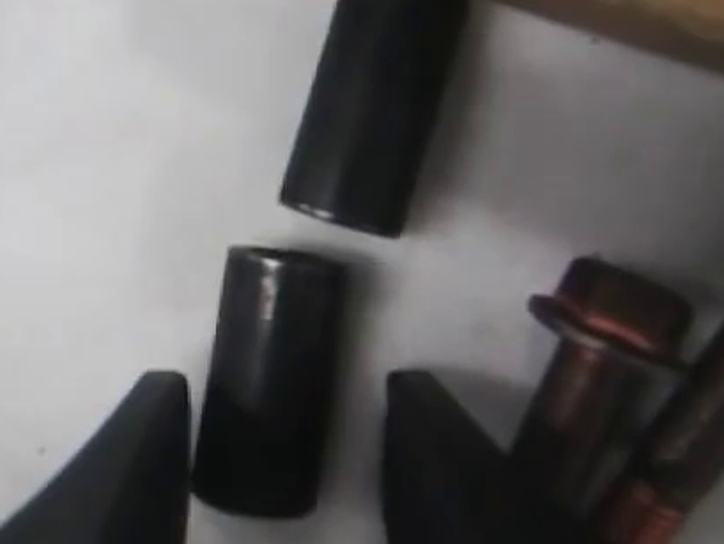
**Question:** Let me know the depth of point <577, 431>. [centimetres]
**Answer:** 11.3 centimetres

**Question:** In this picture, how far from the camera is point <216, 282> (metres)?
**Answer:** 0.130 metres

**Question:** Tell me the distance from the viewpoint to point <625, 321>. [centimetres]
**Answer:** 11.0 centimetres

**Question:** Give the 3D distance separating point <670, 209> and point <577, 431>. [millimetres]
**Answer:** 32 millimetres

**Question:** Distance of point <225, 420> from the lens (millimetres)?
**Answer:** 118 millimetres

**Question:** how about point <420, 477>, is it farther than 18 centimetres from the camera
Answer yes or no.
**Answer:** no

